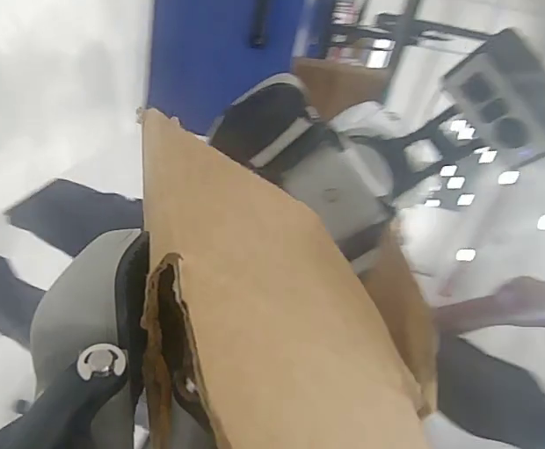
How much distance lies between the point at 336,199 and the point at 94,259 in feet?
0.64

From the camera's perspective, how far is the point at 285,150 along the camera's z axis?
263 millimetres

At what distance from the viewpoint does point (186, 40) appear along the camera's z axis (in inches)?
22.83

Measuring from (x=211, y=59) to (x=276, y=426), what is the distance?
590mm

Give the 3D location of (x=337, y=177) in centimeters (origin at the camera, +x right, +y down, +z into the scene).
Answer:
(3.8, -2.8, 27.9)

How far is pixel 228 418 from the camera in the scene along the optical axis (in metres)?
0.07

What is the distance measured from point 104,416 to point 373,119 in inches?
14.35

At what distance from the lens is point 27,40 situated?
12.22 inches

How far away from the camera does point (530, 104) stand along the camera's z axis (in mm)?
251

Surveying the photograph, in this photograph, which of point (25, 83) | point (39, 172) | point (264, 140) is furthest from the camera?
point (39, 172)

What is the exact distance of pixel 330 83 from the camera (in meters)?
0.80

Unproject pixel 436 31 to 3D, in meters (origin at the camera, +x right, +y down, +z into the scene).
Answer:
(0.953, -1.147, 2.933)

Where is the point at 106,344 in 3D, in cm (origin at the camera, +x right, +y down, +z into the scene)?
(-3.5, 2.6, 8.3)

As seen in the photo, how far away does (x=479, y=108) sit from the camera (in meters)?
0.27

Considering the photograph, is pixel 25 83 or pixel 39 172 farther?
pixel 39 172

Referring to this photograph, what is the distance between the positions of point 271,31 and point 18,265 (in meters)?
1.21

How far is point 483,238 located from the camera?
22.576 ft

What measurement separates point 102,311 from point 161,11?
1.829 ft

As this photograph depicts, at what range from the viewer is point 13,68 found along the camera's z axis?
301mm

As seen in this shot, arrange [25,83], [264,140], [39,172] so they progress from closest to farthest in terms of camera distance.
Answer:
1. [264,140]
2. [25,83]
3. [39,172]

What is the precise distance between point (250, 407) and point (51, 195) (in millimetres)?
1144
